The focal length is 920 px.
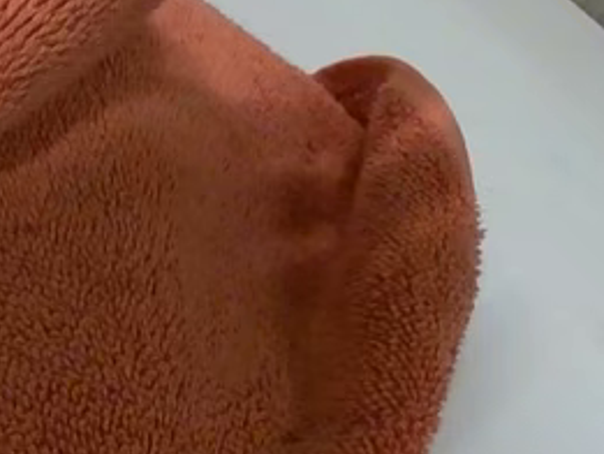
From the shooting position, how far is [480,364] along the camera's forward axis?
0.289 m

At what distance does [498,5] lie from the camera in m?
0.565

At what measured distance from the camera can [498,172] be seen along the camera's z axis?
39.1 centimetres

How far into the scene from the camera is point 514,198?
38.0 centimetres

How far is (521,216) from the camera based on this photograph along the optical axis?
0.374m

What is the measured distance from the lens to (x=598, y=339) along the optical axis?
0.333 metres

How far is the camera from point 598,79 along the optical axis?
0.555 m

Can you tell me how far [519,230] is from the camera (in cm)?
36.3
